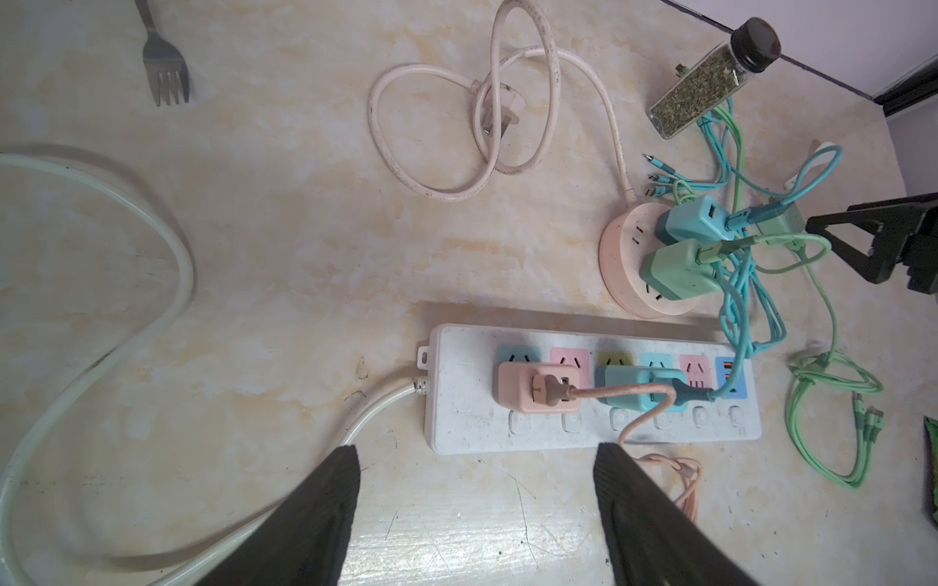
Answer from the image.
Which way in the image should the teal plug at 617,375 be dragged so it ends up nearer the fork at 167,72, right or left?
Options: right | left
left

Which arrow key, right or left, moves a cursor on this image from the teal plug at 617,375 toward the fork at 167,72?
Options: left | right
left

